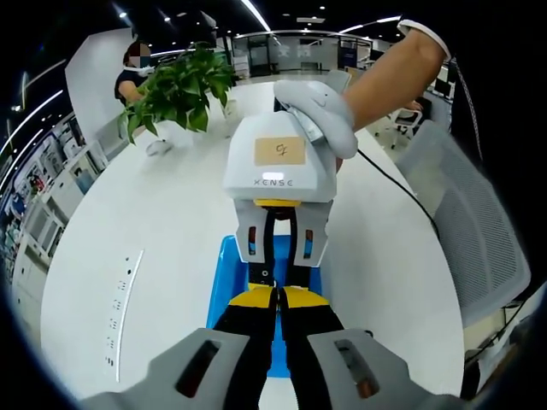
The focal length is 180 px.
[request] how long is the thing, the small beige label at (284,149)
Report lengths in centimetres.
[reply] Roughly 2.5 centimetres.
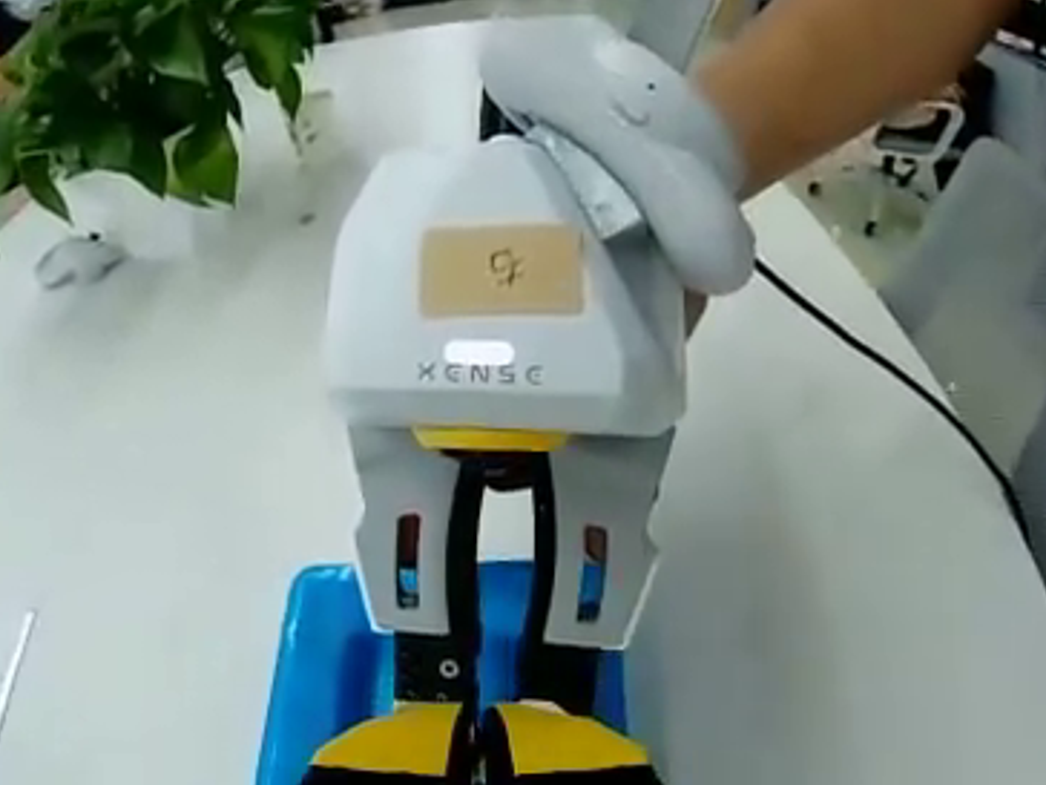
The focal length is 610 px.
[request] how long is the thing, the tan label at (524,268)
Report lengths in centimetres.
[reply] Roughly 2.5 centimetres.
